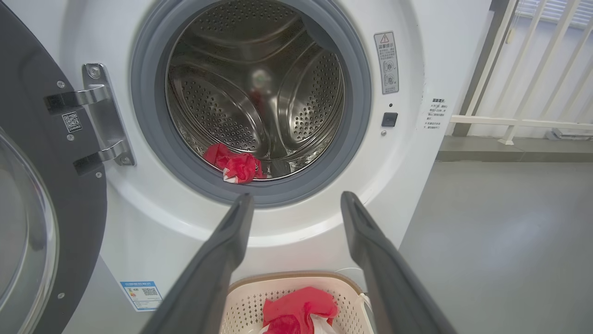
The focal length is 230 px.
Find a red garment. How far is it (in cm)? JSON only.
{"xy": [289, 311], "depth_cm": 42.1}
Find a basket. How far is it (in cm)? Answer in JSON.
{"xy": [252, 290], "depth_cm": 48.9}
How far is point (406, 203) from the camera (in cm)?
44.0
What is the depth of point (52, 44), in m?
0.242
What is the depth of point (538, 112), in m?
1.443
